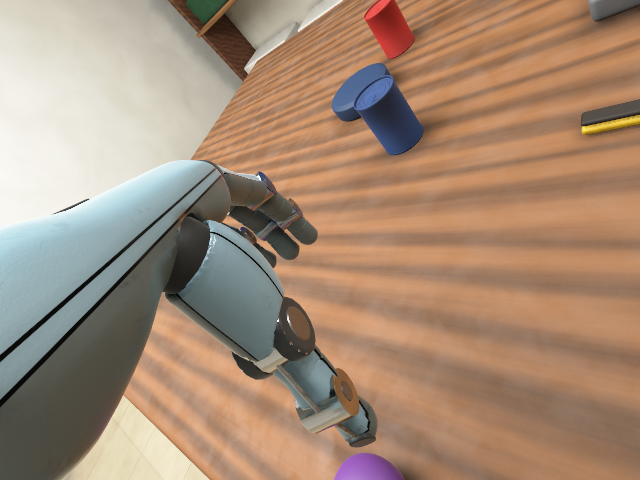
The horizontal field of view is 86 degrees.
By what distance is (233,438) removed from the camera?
1.399 ft

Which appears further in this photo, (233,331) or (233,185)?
(233,185)

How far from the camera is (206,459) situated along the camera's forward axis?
43.6cm

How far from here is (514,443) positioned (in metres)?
0.252

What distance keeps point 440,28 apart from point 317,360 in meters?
0.744

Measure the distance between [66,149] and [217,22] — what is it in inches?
58.18

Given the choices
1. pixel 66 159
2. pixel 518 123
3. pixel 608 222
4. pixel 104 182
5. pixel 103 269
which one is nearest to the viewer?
pixel 103 269

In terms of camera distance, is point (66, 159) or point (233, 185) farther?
point (66, 159)

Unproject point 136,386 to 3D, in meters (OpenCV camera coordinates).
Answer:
(-0.346, 0.276, 0.651)

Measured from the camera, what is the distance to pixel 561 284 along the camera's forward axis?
0.952ft

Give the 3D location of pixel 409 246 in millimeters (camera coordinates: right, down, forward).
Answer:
(108, 8, 417)

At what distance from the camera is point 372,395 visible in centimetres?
34.2

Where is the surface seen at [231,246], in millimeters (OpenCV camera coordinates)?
(-28, 2, 107)

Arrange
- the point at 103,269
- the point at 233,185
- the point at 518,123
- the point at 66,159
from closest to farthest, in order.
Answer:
the point at 103,269
the point at 233,185
the point at 518,123
the point at 66,159

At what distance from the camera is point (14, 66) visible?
80.99 inches

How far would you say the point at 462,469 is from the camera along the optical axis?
0.863 feet

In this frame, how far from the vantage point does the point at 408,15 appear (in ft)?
2.632

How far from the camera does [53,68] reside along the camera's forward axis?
2189 mm

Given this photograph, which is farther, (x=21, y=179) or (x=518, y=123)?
(x=21, y=179)

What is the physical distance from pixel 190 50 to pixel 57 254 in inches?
131.12

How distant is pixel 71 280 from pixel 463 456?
304 millimetres

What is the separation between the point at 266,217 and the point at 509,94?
1.305ft

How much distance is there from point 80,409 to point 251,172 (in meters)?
0.862
